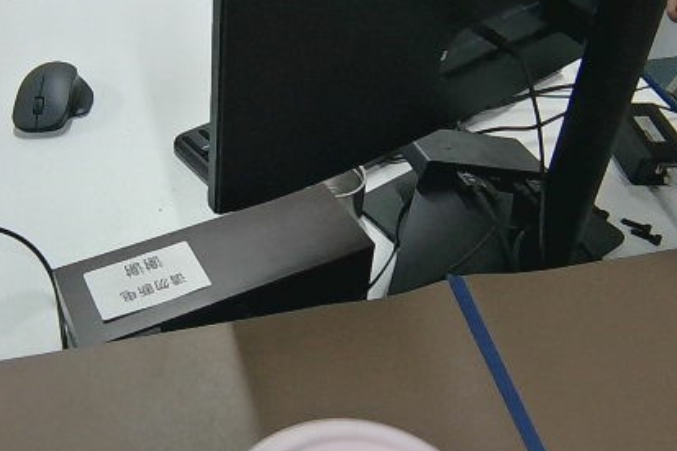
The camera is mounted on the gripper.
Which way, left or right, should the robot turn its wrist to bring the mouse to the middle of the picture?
Left.
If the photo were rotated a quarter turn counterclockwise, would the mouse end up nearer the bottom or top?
Bottom.
